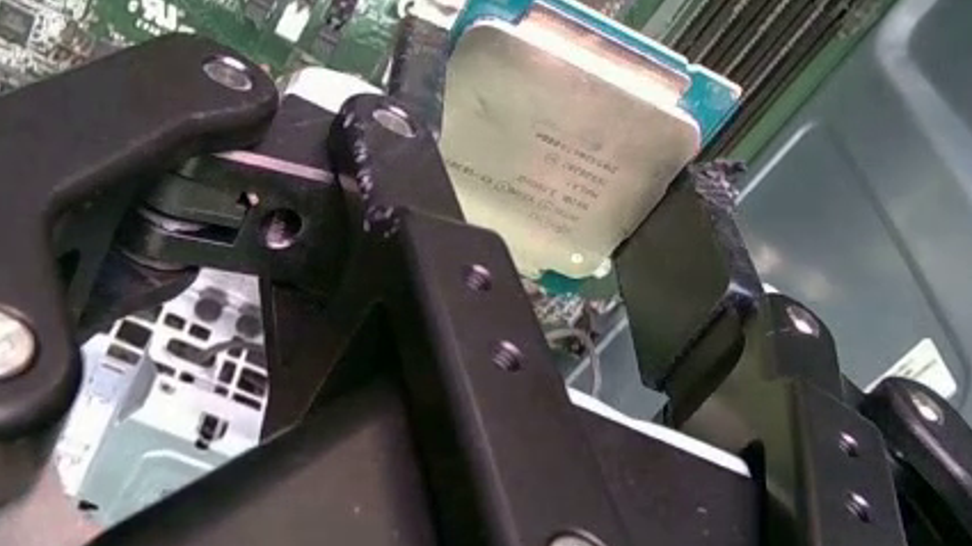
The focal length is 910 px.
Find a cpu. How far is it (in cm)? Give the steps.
Location: (566, 133)
Edge pixels: (444, 80), (660, 195)
Size in pixels = sqrt((660 - 444)**2 + (195 - 80)**2) = 245 px
True size ~ 4.0 cm
Depth = focal length * true size / size in pixels = 910 * 4.0 / 245 = 14.9 cm
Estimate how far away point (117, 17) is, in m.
0.27
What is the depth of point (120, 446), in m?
0.26
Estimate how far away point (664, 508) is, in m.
0.08
